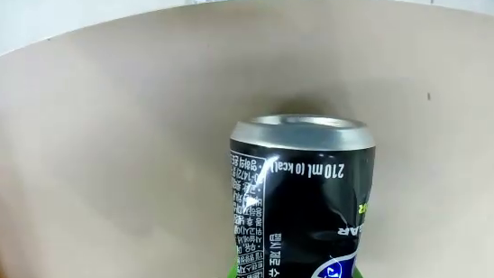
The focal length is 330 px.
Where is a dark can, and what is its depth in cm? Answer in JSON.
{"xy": [301, 166], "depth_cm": 9.3}
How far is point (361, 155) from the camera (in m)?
0.10
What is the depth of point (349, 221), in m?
0.10
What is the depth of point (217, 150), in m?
0.14
